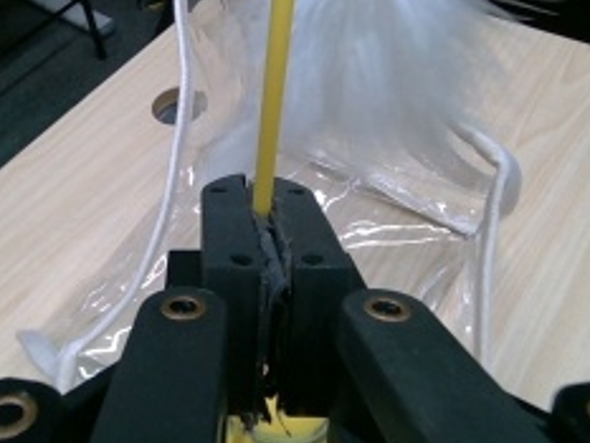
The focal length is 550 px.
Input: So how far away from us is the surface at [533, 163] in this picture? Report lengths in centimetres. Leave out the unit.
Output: 44.7
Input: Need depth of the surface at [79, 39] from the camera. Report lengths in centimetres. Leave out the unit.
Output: 153.7
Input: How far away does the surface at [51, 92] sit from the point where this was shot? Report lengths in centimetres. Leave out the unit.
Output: 140.9
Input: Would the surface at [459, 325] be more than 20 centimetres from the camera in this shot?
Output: Yes.
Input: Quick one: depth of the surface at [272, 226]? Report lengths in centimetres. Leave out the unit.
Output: 10.2
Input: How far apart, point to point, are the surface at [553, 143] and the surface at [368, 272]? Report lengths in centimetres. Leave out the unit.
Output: 18.9
